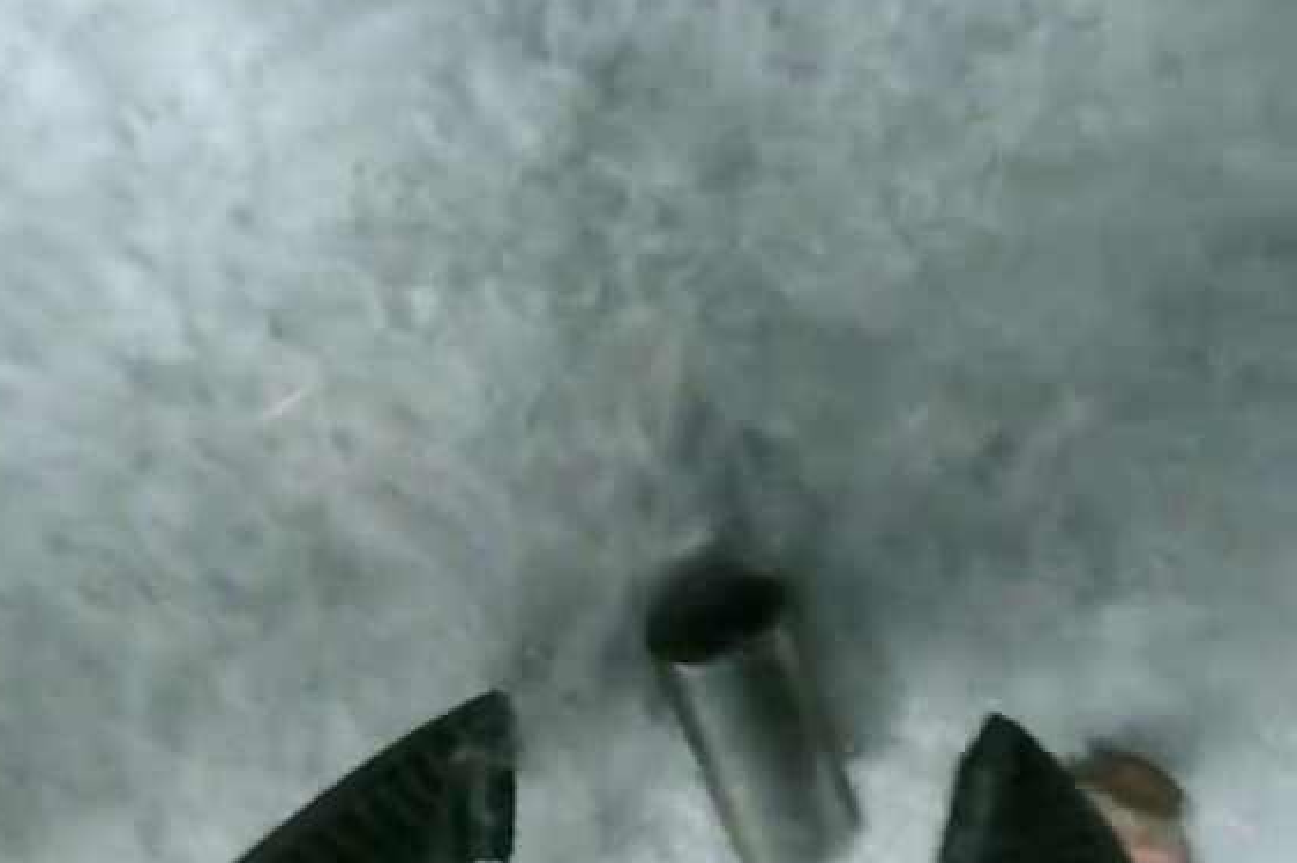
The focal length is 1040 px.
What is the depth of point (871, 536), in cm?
13.5
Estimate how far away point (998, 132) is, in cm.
11.8
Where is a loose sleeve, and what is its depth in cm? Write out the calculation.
Position in the image: (741, 718)
Edges: (685, 735), (823, 689)
Span in pixels = sqrt((823 - 685)**2 + (735 - 689)**2) = 145 px
Real span ~ 2.0 cm
Depth = focal length * real span / span in pixels = 1040 * 2.0 / 145 = 14.3 cm
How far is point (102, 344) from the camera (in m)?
0.114
